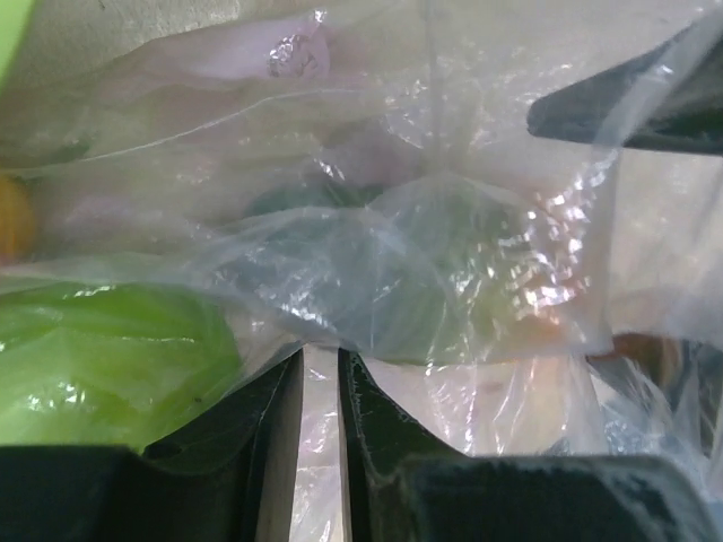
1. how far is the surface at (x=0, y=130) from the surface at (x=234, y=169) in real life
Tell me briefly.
approx 6.5 cm
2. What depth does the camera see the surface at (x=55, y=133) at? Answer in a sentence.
Its depth is about 13.6 cm.
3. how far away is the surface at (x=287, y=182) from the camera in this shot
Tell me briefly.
About 16.1 cm.
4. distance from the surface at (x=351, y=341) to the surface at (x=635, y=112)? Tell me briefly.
About 10.2 cm.
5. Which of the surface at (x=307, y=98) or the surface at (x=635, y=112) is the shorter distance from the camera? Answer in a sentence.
The closer one is the surface at (x=635, y=112).
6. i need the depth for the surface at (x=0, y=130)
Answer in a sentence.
The camera is 13.0 cm from the surface at (x=0, y=130).
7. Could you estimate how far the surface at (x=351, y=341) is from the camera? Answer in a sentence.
It's 16.3 cm away.
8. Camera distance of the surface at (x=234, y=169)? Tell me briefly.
Around 15.5 cm.
